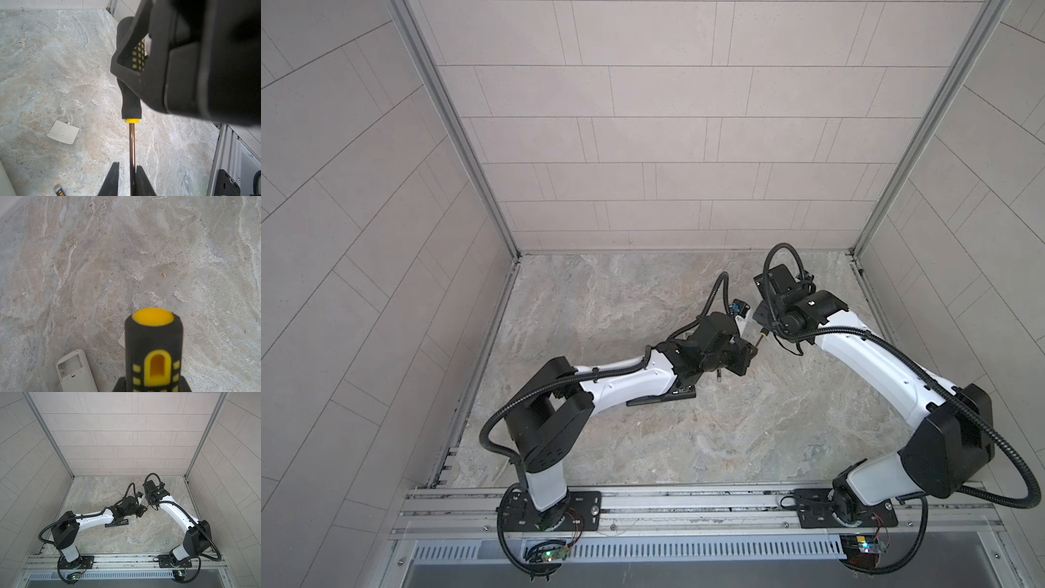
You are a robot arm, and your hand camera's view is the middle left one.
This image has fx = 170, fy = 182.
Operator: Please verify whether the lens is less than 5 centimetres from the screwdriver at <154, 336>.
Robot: no
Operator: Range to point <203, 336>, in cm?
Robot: 24.9 centimetres
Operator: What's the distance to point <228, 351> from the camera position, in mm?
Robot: 236 millimetres
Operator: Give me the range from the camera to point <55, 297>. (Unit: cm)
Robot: 34.9 centimetres
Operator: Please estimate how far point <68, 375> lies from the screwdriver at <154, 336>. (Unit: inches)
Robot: 11.3 inches
